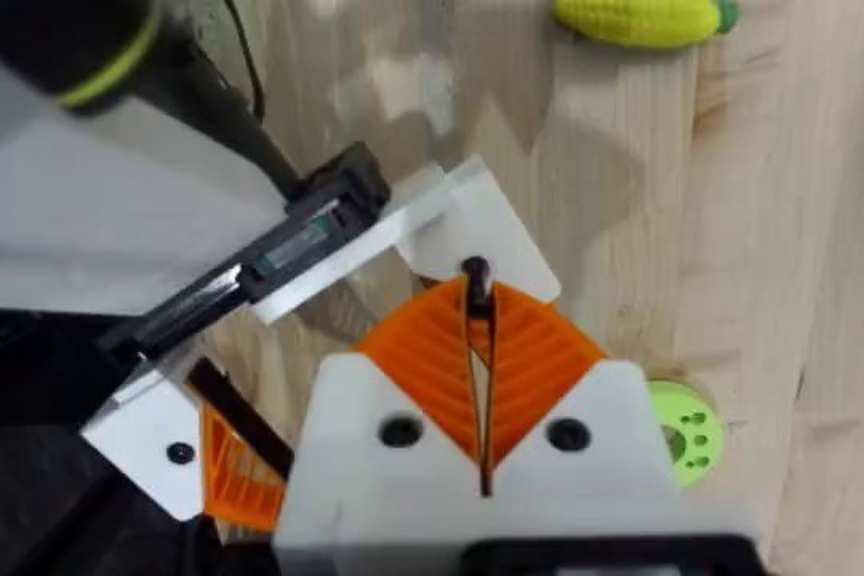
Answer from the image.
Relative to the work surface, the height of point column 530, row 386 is 0.254 m.
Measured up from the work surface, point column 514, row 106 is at 0.000 m.
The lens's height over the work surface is 0.364 m.
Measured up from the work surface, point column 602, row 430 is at 0.270 m.
